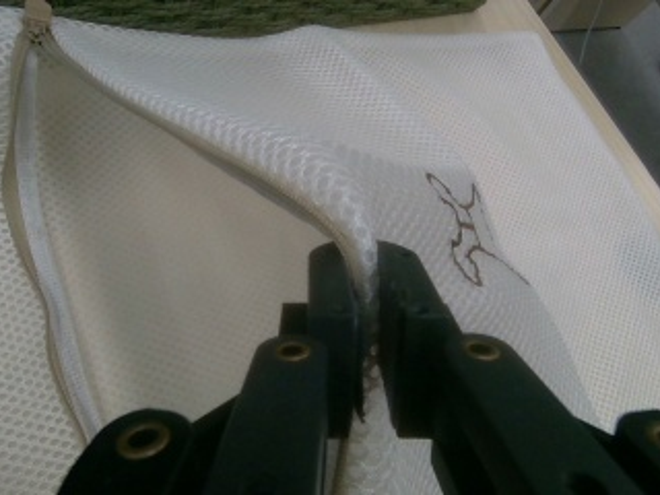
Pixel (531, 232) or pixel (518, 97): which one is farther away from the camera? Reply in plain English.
Depth comparison of pixel (531, 232) and pixel (518, 97): the farther is pixel (518, 97).
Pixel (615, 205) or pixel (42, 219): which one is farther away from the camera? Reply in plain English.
Depth comparison of pixel (615, 205) and pixel (42, 219): the farther is pixel (615, 205).
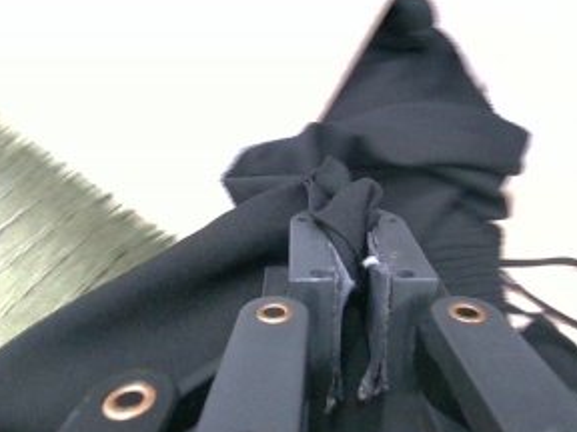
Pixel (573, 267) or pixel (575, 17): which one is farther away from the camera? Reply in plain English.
Depth comparison of pixel (573, 267) and pixel (575, 17): the farther is pixel (575, 17).
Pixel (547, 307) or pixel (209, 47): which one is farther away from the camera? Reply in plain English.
Depth comparison of pixel (547, 307) and pixel (209, 47): the farther is pixel (209, 47).
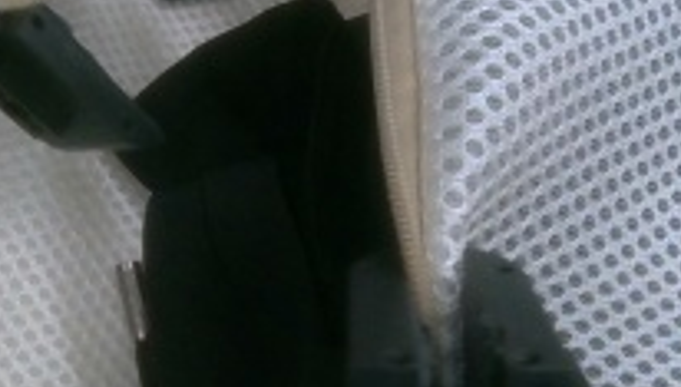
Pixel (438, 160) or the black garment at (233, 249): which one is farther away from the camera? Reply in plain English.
Depth comparison of pixel (438, 160) and the black garment at (233, 249): the farther is the black garment at (233, 249).
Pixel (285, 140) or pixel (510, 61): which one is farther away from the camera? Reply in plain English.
Depth comparison of pixel (285, 140) and pixel (510, 61): the farther is pixel (285, 140).
